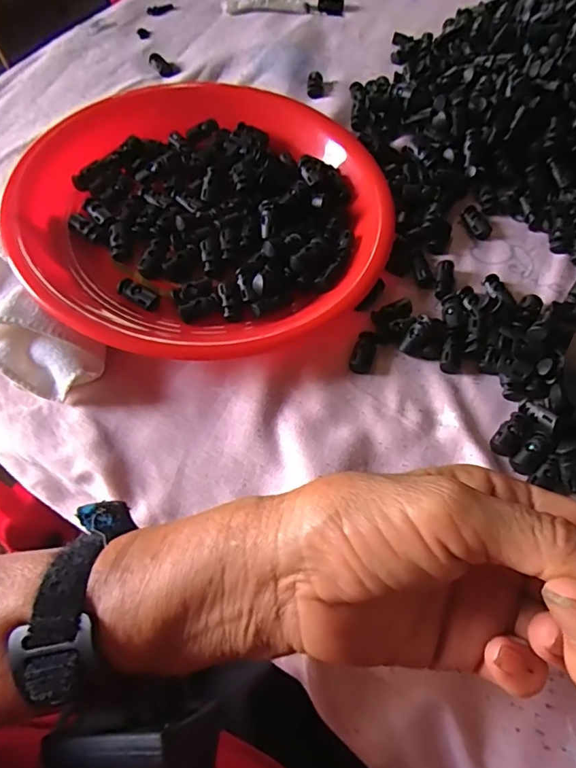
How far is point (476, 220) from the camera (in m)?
0.374
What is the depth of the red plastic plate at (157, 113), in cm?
35.8
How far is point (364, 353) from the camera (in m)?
0.321
